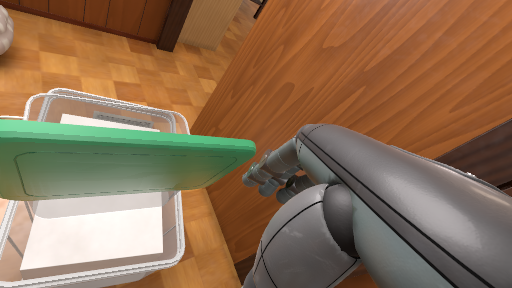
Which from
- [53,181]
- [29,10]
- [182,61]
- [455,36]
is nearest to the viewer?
[53,181]

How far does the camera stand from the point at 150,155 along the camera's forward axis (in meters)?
0.354

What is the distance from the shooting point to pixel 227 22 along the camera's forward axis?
1881 mm

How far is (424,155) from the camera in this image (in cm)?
50.9

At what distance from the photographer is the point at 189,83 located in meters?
1.612

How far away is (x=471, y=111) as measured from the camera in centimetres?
45.1

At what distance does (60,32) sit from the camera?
125.5cm

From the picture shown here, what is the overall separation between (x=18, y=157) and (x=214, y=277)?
2.886ft

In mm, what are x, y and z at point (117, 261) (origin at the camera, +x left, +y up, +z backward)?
(376, -319, -632)

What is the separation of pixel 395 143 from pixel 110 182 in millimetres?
609

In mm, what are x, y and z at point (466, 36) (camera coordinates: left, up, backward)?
(-408, 208, -451)

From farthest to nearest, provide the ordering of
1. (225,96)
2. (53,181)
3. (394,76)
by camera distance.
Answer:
(225,96) → (394,76) → (53,181)

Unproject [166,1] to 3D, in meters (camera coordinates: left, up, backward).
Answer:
(0.557, 0.887, -1.450)

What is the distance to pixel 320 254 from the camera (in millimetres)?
81

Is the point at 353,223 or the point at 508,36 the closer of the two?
the point at 353,223

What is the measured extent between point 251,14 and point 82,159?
11.430 ft

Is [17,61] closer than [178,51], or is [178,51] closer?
[17,61]

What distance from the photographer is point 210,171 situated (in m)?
0.497

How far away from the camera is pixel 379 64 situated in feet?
1.859

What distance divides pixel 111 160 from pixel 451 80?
63.8 cm

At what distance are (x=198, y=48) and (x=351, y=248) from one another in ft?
6.923

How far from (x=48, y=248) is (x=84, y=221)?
8.7cm

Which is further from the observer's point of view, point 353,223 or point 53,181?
point 53,181
